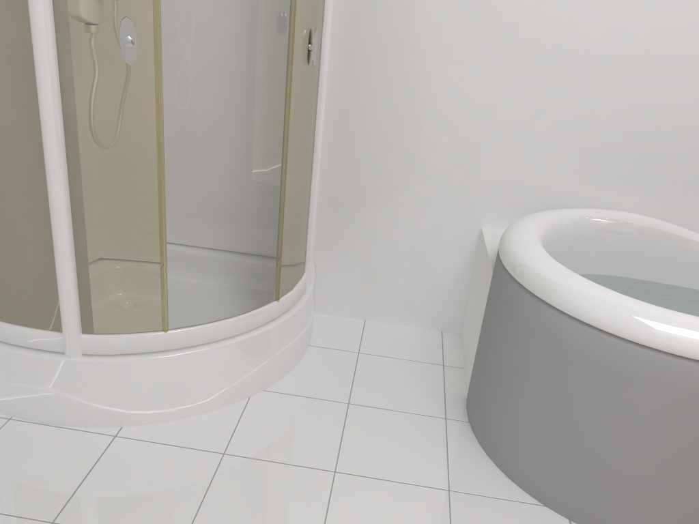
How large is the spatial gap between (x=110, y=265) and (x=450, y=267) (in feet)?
4.41

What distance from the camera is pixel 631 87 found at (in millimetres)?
2139

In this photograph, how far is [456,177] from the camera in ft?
7.67

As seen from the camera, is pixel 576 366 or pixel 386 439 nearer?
pixel 576 366

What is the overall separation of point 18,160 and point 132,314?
51cm

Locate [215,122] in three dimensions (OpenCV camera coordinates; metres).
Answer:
(-0.52, -0.54, 2.35)

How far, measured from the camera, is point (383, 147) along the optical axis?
2.32m

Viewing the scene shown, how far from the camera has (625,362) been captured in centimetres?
147

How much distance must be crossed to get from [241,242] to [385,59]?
0.94 meters

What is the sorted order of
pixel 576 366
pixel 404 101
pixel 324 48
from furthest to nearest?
pixel 404 101
pixel 324 48
pixel 576 366

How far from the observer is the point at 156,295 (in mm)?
1748

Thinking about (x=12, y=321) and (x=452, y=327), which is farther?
(x=452, y=327)

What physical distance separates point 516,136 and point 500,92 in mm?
174

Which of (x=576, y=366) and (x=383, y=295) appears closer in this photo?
(x=576, y=366)

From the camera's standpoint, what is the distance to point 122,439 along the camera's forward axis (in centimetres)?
180

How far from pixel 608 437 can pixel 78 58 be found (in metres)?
1.61

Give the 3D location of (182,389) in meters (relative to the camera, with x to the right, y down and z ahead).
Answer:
(-0.52, 0.40, 1.88)

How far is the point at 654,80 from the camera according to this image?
6.96ft

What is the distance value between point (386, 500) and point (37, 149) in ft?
4.29

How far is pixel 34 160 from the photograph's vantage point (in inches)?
60.8

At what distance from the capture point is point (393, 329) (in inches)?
101

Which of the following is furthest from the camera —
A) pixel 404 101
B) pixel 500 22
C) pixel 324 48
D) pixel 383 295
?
pixel 383 295

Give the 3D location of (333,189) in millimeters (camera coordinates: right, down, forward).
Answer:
(-64, -290, 2414)
